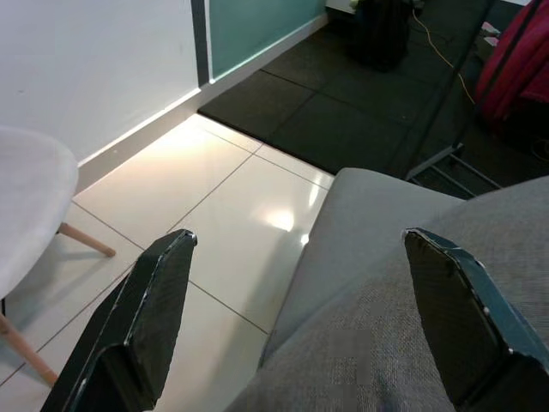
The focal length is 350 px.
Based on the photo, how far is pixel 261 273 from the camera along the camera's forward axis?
1033mm

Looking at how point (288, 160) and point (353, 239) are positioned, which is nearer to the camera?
point (353, 239)

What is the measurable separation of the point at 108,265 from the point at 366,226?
73.7 cm

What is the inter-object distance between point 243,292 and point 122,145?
2.209ft

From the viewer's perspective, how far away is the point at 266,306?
3.190 ft

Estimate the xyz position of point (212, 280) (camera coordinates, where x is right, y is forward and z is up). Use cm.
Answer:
(-17.7, 100.6, -21.5)

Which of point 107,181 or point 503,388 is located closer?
point 503,388

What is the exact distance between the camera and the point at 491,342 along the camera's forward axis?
0.225ft

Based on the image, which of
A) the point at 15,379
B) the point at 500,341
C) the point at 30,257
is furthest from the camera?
the point at 15,379

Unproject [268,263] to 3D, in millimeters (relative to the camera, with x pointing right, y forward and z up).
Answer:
(-17, 1056, -177)

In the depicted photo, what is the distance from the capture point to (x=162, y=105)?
1320 millimetres

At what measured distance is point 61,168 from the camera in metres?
0.702

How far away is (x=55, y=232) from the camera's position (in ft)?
2.073

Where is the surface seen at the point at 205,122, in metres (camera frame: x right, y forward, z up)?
(-0.284, 1.454, 0.338)

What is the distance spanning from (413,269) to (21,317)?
1076 mm

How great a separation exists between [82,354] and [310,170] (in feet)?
4.220

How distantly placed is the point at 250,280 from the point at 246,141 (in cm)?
60.8

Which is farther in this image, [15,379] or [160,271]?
[15,379]

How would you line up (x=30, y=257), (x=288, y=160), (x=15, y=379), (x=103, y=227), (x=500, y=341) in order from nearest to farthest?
(x=500, y=341) → (x=30, y=257) → (x=15, y=379) → (x=103, y=227) → (x=288, y=160)

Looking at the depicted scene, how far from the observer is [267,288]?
3.298 feet

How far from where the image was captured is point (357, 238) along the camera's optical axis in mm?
664

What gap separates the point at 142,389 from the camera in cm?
7.4
